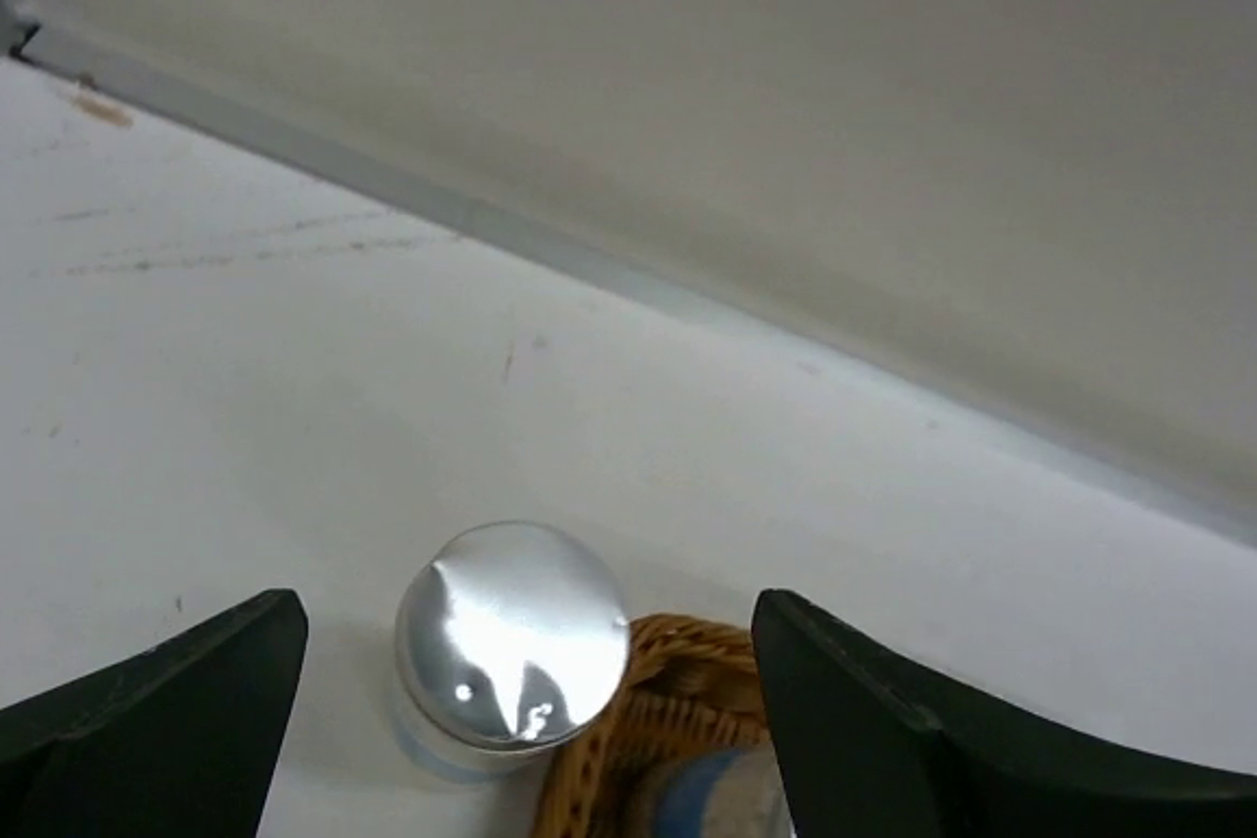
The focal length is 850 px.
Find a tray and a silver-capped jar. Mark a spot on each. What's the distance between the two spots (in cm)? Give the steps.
Tray: pixel (695, 676), depth: about 33.0 cm
Silver-capped jar: pixel (513, 635), depth: about 20.7 cm
Difference in the image plane: about 7.3 cm
Depth difference = 33.0 - 20.7 = 12.3 cm
Total distance = sqrt(difference in the image plane^2 + depth difference^2) = sqrt(7.3^2 + 12.3^2) = 14.3 cm
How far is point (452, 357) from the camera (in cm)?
40.6
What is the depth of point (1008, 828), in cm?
6.5
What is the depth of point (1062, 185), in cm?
33.9
